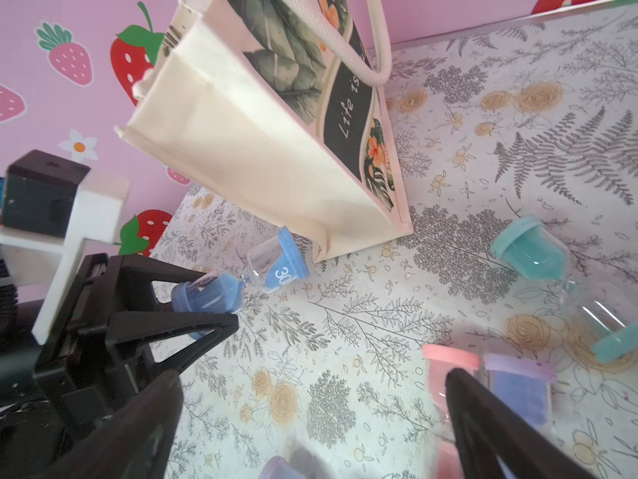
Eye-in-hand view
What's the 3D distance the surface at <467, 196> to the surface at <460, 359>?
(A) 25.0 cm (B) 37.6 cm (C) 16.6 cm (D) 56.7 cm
(C) 16.6 cm
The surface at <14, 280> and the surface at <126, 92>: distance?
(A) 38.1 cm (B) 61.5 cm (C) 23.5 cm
(B) 61.5 cm
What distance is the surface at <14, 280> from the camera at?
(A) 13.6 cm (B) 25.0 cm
(A) 13.6 cm
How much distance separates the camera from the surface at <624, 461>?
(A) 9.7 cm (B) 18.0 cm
(B) 18.0 cm
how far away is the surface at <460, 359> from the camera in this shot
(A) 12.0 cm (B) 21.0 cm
(B) 21.0 cm
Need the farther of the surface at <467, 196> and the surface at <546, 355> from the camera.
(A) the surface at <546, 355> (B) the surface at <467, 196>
(B) the surface at <467, 196>
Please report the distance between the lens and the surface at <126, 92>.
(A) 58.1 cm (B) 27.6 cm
(A) 58.1 cm
